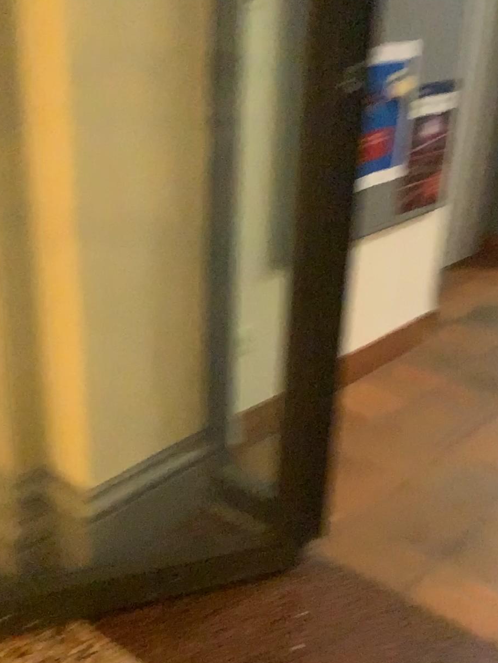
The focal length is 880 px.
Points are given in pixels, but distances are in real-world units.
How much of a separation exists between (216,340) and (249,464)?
1.32 feet

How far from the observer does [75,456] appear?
6.78 feet

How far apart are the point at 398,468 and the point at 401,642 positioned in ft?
2.43

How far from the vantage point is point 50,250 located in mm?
1882

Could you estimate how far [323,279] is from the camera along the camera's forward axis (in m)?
1.89

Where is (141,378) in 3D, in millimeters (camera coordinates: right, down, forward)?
(-257, 112, 2122)

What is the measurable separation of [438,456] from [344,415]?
0.36 metres

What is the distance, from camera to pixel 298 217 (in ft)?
5.86

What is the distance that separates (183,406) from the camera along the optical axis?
2.31 meters

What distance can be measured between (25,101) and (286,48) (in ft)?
1.72

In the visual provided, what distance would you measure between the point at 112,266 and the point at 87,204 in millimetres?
157

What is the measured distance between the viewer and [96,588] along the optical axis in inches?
77.0

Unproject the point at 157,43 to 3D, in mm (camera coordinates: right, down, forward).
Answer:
(-184, -587, 1862)

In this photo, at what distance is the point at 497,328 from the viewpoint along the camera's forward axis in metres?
3.65

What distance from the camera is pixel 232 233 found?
1.79 metres

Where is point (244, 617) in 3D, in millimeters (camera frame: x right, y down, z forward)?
(-10, 662, 2001)

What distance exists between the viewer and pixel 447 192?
3426 mm
